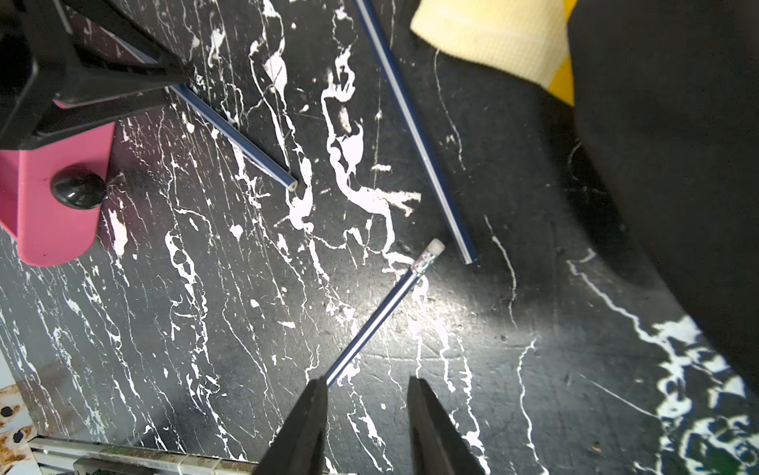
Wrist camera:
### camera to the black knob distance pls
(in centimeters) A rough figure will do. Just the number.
20

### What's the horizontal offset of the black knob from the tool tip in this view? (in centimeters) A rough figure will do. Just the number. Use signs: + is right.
-22

